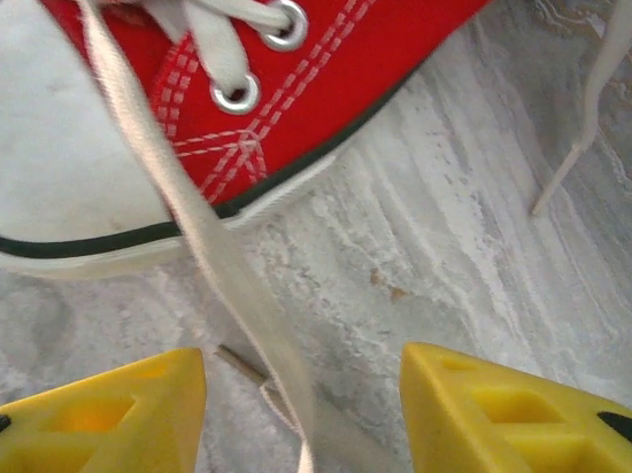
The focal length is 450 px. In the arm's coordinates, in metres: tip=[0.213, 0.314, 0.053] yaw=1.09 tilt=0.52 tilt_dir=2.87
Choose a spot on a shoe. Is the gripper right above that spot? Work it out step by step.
Shoe: at (271, 54)
Spot straight below the gripper: (317, 329)
Offset right in the picture ~ -0.004 m
Offset up in the picture ~ 0.064 m
Picture right, in the arm's axes = (cos(yaw), sin(yaw)) = (cos(1.09), sin(1.09)) = (0.462, 0.887)
Picture up, in the arm's axes = (-sin(yaw), cos(yaw)) = (-0.887, 0.462)
Move = offset right * picture right + offset up * picture up = -0.004 * (0.462, 0.887) + 0.064 * (-0.887, 0.462) = (-0.059, 0.026) m
New position = tip + move = (0.213, 0.314) + (-0.059, 0.026) = (0.154, 0.340) m
Distance to move = sqrt((-0.059)**2 + 0.026**2) = 0.064 m
Lined up (within 0.02 m)? 0.064 >= 0.02, so no
